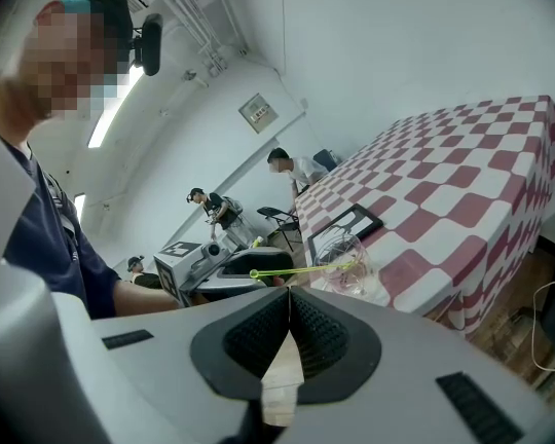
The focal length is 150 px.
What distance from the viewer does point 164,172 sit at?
2759 millimetres

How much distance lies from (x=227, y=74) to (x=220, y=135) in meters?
1.124

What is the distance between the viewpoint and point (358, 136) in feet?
4.874

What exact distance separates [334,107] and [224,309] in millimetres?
2062

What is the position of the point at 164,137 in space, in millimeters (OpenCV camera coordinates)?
(-2255, -1615, 2471)

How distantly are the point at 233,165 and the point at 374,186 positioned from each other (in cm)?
267.0

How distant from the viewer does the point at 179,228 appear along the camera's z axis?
3280 mm

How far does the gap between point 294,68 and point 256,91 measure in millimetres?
948

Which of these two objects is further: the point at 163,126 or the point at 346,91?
the point at 163,126

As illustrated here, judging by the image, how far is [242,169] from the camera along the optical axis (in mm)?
2745

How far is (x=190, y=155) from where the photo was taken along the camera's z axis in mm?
2629

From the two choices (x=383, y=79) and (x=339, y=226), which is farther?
(x=383, y=79)

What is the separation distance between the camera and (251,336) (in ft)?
0.249

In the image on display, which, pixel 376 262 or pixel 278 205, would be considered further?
pixel 278 205

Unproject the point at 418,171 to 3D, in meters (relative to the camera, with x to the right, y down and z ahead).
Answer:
(0.414, -0.144, 0.337)

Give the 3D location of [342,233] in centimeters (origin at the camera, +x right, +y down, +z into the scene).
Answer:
(17.8, 3.4, 40.3)

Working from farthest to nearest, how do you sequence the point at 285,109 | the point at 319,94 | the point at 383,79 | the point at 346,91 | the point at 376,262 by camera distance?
the point at 285,109 > the point at 319,94 > the point at 346,91 > the point at 383,79 > the point at 376,262

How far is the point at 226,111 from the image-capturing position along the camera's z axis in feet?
7.534

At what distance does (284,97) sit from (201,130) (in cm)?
158.1

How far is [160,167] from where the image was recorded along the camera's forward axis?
2714mm

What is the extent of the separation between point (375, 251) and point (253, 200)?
9.265ft

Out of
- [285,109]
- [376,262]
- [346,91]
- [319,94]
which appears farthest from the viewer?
[285,109]

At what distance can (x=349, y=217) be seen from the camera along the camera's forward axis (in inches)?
17.09
